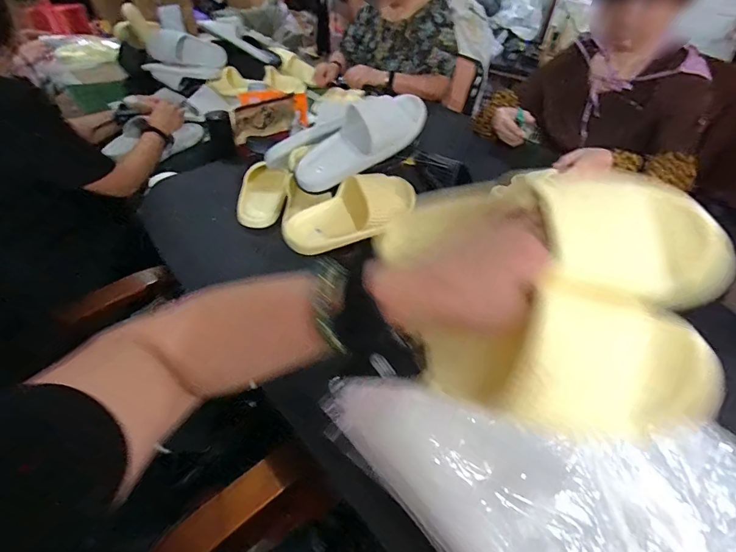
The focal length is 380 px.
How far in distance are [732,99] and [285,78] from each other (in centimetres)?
147.5

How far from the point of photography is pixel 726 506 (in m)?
0.394

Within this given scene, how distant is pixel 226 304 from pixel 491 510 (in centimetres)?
35.2

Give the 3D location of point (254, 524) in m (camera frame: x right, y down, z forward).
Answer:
(-0.163, 0.358, 0.545)

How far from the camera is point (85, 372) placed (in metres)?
0.255

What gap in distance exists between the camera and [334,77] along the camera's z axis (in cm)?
143.5

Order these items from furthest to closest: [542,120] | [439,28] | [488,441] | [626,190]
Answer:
[439,28] → [542,120] → [488,441] → [626,190]

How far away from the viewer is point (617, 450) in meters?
0.427

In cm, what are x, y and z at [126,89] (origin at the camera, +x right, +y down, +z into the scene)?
(-87.3, -67.3, 136.8)

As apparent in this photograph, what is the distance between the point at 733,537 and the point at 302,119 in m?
1.124

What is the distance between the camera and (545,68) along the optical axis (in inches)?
42.18

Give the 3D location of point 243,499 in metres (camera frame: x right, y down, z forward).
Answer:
(-0.185, 0.332, 0.560)

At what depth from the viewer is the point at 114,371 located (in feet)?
0.866

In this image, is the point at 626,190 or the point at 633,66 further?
the point at 633,66

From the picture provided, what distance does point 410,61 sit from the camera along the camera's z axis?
135.4cm

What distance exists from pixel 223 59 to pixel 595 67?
4.200 feet

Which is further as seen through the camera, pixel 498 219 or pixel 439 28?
pixel 439 28

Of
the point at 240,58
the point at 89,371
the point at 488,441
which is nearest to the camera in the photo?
the point at 89,371

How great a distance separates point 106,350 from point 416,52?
54.65 inches

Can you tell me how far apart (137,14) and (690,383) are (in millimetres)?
1845

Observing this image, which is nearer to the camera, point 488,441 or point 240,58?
point 488,441

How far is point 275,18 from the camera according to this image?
7.612ft

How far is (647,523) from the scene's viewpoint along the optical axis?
403 mm
